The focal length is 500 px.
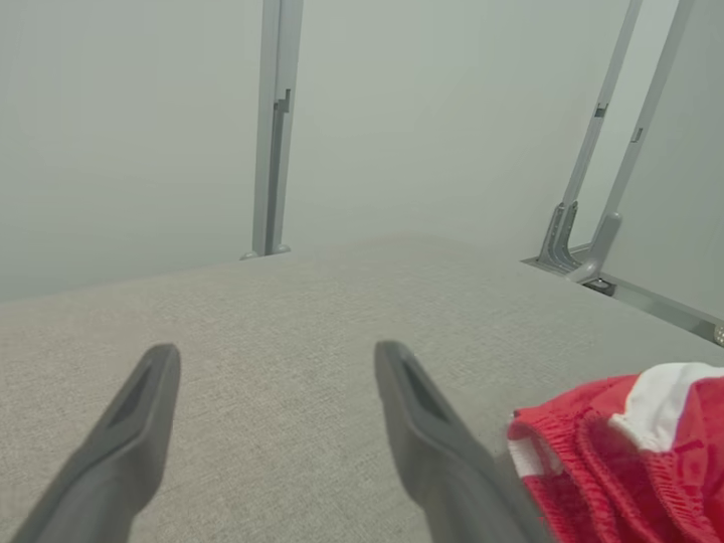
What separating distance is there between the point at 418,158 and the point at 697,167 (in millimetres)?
640

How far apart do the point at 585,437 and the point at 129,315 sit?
299 mm

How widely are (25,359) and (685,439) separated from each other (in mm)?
348

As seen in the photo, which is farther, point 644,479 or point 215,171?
point 215,171

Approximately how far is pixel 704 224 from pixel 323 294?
110.5cm

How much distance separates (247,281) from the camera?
0.44m

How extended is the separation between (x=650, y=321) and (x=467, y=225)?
77.6cm

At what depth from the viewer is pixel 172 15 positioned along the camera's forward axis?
63.4 centimetres

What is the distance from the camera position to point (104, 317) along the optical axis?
34.5cm

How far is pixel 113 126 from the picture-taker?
630mm

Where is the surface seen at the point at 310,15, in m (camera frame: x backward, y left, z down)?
(-0.775, 0.080, -0.394)

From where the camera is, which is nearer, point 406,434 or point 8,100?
point 406,434

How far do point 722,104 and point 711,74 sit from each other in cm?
7.2

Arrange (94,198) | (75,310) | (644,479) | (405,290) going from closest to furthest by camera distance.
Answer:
(644,479), (75,310), (405,290), (94,198)

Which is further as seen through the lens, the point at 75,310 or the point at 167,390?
the point at 75,310

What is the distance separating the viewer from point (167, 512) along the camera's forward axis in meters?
0.21

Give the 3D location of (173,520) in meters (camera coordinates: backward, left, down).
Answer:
(-0.203, 0.081, 0.108)

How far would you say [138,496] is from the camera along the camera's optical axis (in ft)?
0.23

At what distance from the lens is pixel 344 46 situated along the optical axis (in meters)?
0.84

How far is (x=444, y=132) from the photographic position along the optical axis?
3.553 ft

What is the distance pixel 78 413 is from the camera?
0.810ft

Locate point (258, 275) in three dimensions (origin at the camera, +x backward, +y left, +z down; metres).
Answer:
(-0.449, 0.094, 0.004)

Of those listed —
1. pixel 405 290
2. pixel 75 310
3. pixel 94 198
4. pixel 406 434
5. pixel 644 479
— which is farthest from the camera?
pixel 94 198
